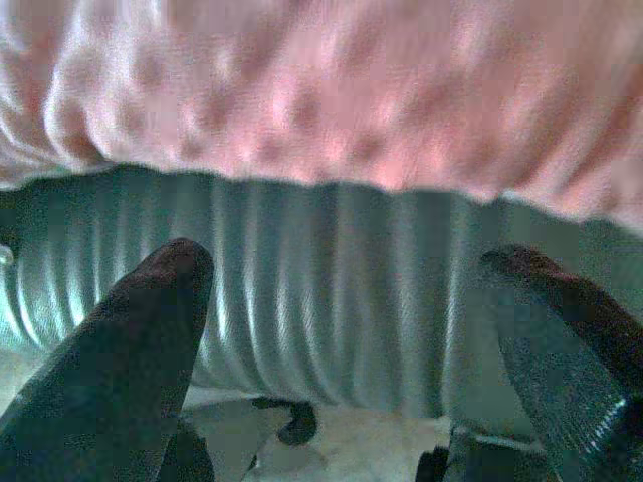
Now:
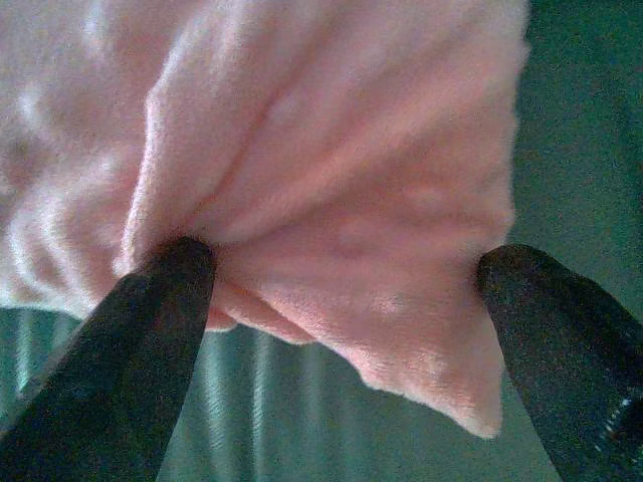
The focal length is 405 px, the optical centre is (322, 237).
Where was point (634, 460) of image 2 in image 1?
on the gripper
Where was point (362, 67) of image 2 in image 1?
out of view
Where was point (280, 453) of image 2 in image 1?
[488, 355]
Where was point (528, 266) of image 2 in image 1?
on the gripper
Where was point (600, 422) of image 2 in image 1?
on the gripper
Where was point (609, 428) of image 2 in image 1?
on the gripper
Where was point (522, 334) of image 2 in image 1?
on the gripper
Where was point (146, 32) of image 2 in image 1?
out of view
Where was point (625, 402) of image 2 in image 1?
on the gripper
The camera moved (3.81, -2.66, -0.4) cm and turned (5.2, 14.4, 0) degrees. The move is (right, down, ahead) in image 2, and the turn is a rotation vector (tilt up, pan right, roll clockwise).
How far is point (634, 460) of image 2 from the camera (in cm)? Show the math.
In image 1: it moves with the camera, so can't triangulate
Depth by eye: about 5.5 cm
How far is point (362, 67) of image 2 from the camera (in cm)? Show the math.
In image 1: out of view, so can't triangulate
Depth by eye: about 8.5 cm
